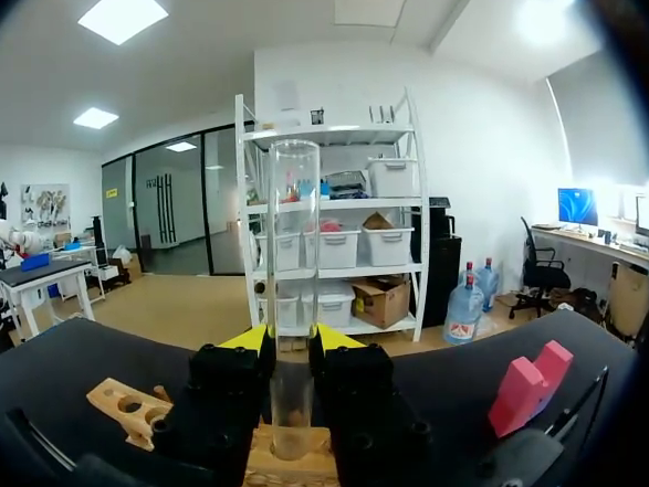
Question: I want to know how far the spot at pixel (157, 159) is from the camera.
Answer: 2.867m

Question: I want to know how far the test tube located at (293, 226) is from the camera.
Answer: 0.091m

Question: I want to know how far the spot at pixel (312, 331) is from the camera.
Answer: 0.094m

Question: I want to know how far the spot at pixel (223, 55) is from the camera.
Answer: 1.622m

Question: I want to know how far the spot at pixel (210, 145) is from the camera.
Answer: 2.875m

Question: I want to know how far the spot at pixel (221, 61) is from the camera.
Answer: 1.715m

